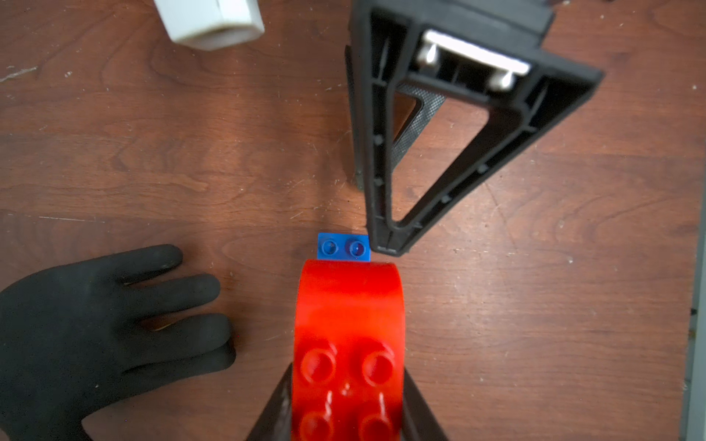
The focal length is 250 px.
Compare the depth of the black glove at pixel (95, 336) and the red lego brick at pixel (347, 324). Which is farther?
black glove
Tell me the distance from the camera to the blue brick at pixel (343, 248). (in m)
0.149
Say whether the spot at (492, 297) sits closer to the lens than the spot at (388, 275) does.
No.
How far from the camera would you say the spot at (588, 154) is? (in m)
0.180
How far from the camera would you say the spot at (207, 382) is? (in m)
0.193
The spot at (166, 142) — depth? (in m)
0.193
